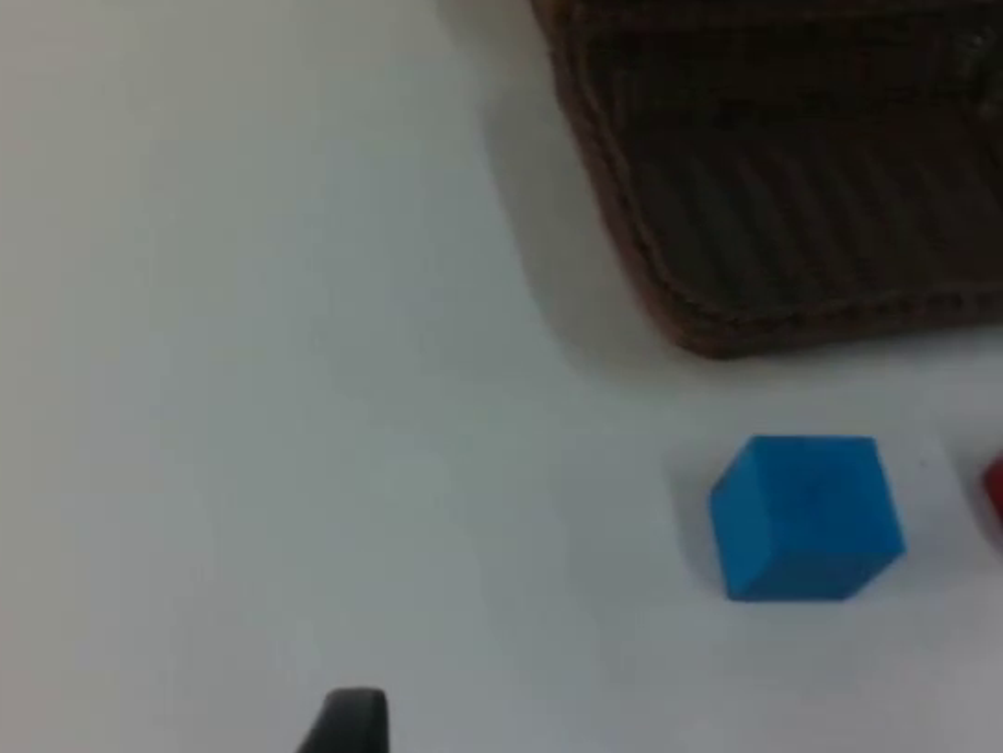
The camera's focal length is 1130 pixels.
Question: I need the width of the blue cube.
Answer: roughly 7.0 centimetres

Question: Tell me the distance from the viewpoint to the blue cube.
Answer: roughly 41.1 centimetres

